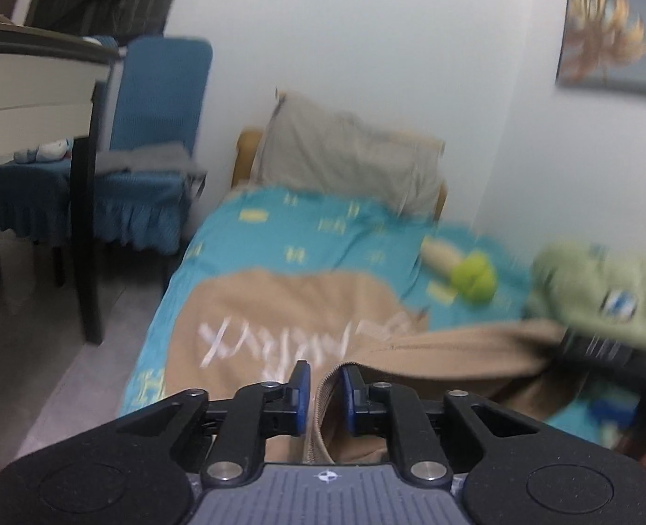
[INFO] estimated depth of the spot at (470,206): 1488 mm
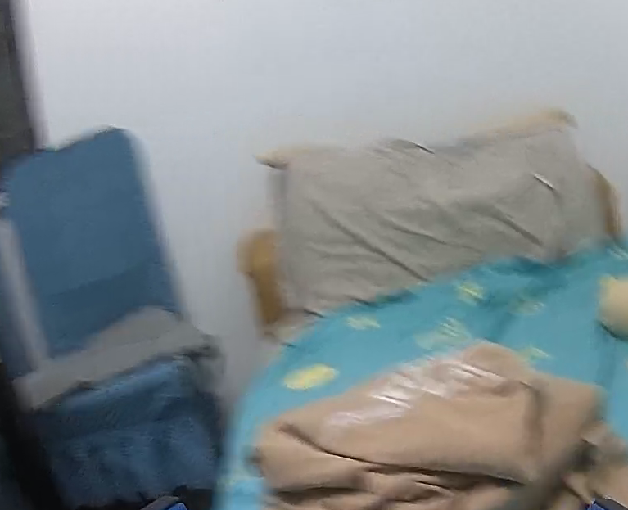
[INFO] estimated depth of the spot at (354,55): 1361 mm
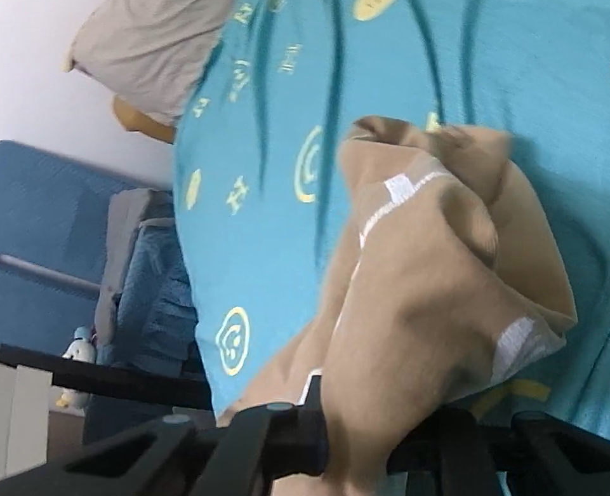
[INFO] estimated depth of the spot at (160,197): 1122 mm
